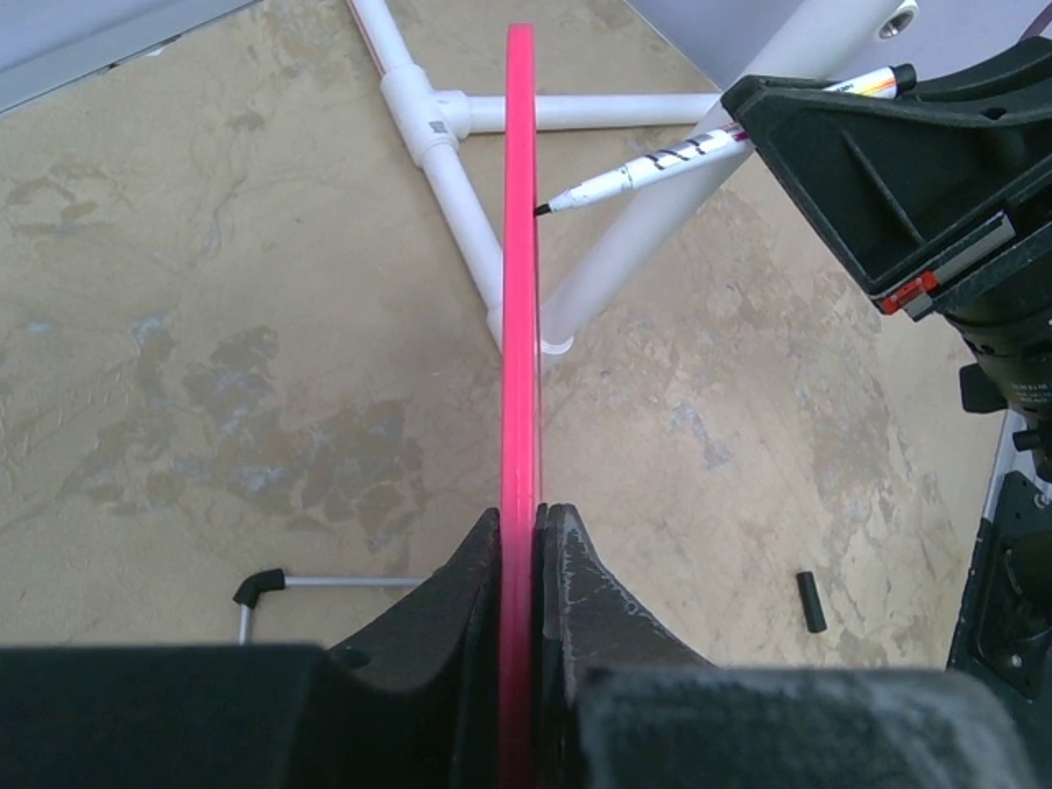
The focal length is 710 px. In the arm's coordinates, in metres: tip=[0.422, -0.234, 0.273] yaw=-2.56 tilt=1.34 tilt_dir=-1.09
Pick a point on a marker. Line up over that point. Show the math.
Marker: at (719, 143)
Where the gripper would land: (355, 659)
Offset right in the image ≈ 0.062 m
Offset up in the image ≈ 0.136 m
Image right, in the arm's axes = (cos(yaw), sin(yaw)) = (cos(-2.56), sin(-2.56)) = (-0.836, -0.549)
Image up, in the arm's axes = (-sin(yaw), cos(yaw)) = (0.549, -0.836)
Move = offset right × image right + offset up × image up = 0.062 × (-0.836, -0.549) + 0.136 × (0.549, -0.836) = (0.023, -0.148) m
Target = tip + move = (0.422, -0.234) + (0.023, -0.148) = (0.445, -0.382) m
Distance to move = √(0.023² + (-0.148)²) = 0.150 m
Lined up before moving (within 0.02 m)? 0.150 ≥ 0.02, so no
